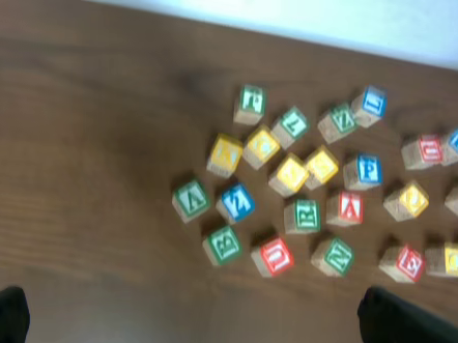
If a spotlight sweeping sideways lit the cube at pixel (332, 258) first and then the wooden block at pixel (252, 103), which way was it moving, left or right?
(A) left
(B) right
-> A
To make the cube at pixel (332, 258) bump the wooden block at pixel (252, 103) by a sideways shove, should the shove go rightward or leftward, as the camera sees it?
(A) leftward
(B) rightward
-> A
